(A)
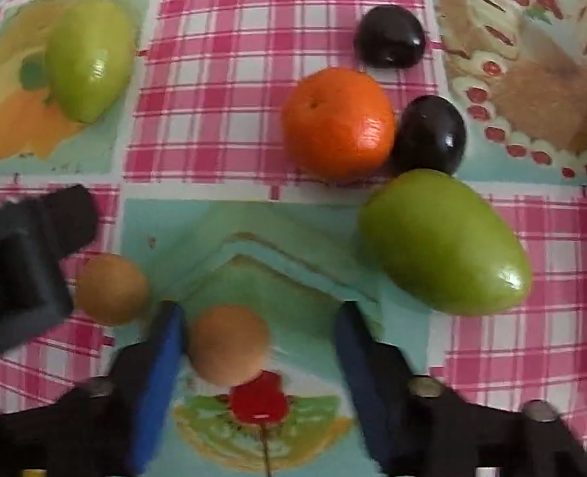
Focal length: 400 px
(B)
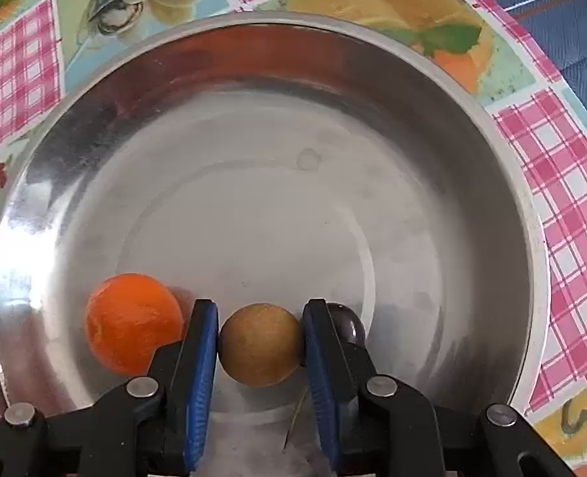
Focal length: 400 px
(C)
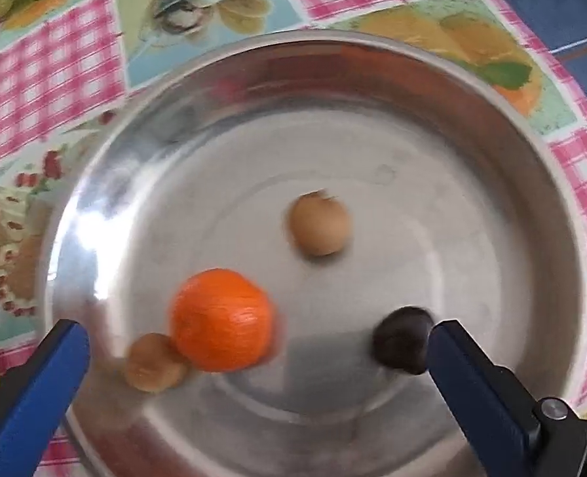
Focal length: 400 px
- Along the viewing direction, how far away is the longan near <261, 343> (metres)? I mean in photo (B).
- Approx. 0.112 m
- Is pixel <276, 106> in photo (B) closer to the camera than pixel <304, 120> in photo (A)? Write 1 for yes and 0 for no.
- 0
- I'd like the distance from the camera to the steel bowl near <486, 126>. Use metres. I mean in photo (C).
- Approx. 0.161 m
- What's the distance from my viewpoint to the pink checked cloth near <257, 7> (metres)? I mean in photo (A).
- Approx. 0.153 m
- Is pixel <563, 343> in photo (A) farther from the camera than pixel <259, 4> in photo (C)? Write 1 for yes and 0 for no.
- 0
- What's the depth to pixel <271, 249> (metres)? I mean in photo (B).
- Approx. 0.167 m
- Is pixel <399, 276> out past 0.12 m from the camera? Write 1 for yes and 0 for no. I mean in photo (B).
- 1
